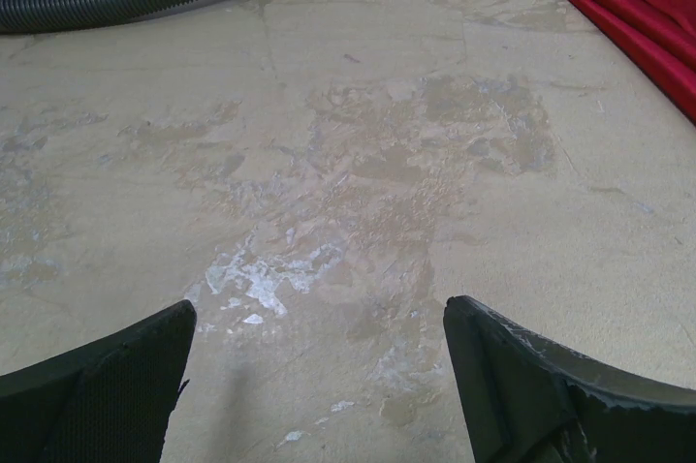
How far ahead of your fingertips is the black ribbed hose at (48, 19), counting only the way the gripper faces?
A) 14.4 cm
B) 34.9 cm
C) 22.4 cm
C
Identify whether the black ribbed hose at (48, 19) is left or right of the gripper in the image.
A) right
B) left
B
